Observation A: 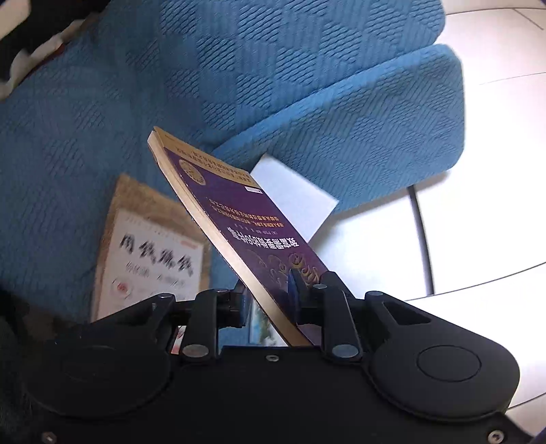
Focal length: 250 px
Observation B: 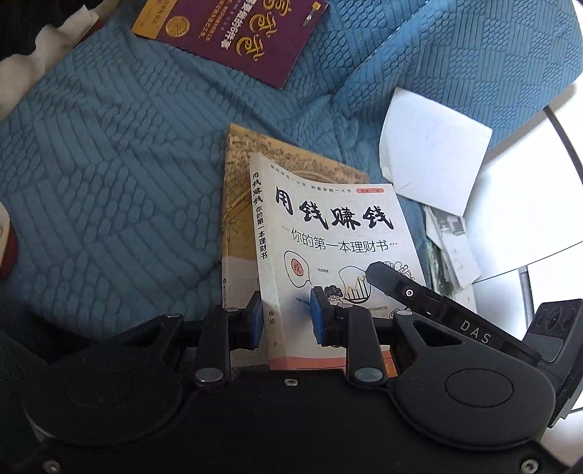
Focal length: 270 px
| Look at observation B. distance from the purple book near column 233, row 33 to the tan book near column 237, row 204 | 229 mm |
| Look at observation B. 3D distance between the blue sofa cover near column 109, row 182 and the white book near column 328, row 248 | 167 mm |
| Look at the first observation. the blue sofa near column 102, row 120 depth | 297 mm |
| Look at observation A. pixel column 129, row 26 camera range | 265 mm |
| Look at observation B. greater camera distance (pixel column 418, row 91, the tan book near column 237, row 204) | pixel column 418, row 91 |
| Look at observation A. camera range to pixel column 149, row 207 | 343 mm |
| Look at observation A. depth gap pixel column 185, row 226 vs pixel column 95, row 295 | 152 mm |
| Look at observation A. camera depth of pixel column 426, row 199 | 654 mm |
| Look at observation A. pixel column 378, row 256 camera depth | 685 mm |
